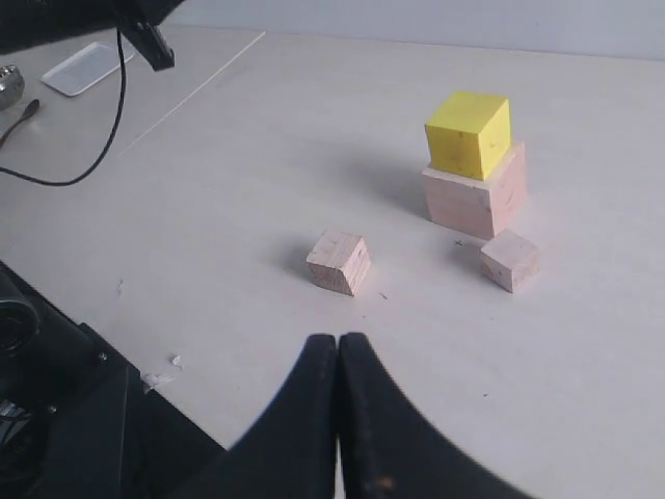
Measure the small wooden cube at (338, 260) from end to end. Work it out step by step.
True size ≈ 7.1 cm
Edge pixels: (310, 252), (368, 270)
Apparent size = √((368 - 310)² + (270 - 252)²) = 61 px
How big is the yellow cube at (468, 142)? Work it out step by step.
True size ≈ 8.8 cm
Edge pixels: (468, 92), (468, 177)
Apparent size = 177 - 92 = 85 px
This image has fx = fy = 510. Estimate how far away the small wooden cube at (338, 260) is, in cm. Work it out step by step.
Distance = focal length · true size / apparent size = 510 · 7.1 / 61 = 59.4 cm
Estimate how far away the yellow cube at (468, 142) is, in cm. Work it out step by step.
Distance = focal length · true size / apparent size = 510 · 8.8 / 85 = 52.8 cm
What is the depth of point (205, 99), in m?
1.023
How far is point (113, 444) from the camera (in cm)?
55.2
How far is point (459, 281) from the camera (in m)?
0.547
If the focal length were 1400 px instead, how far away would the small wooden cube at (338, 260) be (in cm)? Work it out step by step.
Distance = focal length · true size / apparent size = 1400 · 7.1 / 61 = 163.0 cm
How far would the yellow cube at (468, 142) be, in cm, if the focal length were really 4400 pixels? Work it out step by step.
Distance = focal length · true size / apparent size = 4400 · 8.8 / 85 = 455.5 cm
